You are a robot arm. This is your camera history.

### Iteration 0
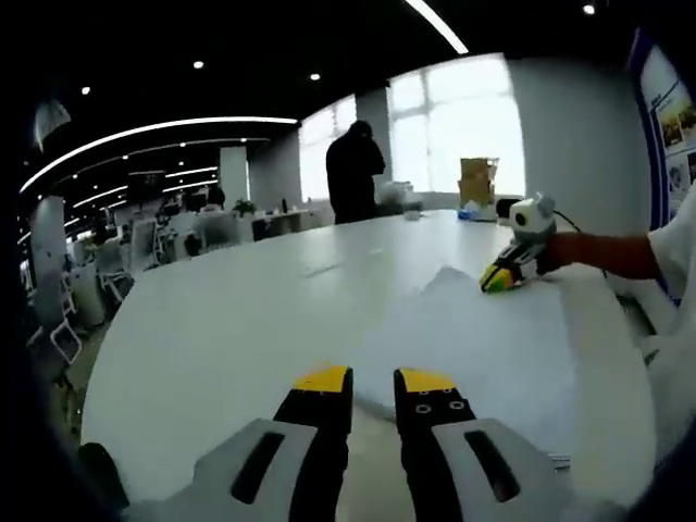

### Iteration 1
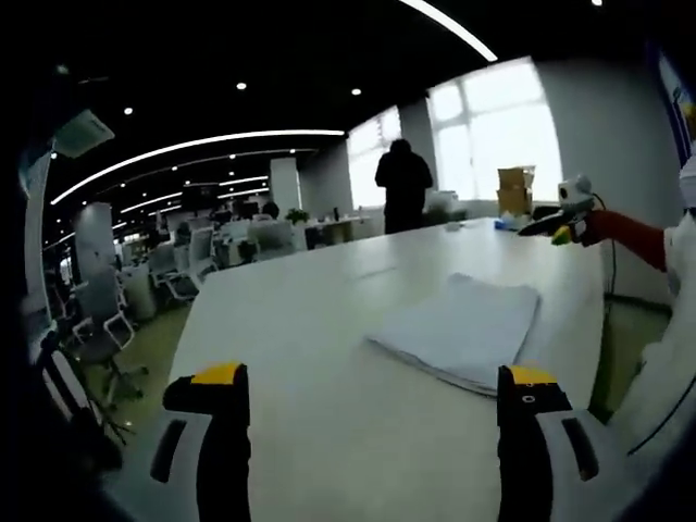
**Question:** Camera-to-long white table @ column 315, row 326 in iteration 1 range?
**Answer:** ~0.38 m

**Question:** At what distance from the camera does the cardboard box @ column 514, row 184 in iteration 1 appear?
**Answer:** ~1.43 m

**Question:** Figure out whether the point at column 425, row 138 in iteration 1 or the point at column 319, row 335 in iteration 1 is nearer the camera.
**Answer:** the point at column 319, row 335 in iteration 1

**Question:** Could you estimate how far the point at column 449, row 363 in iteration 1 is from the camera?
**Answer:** ~0.25 m

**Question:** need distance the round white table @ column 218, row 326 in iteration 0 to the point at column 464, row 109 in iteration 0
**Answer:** ~2.93 m

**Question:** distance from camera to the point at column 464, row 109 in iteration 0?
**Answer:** ~2.07 m

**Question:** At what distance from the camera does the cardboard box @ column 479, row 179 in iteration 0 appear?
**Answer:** ~1.49 m

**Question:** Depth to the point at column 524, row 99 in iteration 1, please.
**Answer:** ~1.63 m

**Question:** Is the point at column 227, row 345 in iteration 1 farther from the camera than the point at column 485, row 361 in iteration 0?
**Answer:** yes

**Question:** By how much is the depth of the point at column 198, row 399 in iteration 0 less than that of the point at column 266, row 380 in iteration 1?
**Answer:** 0.10 m

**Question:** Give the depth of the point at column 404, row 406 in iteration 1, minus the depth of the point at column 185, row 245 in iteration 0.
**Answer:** -2.34 m

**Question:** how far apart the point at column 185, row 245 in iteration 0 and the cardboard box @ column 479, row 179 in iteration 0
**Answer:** ~3.67 m

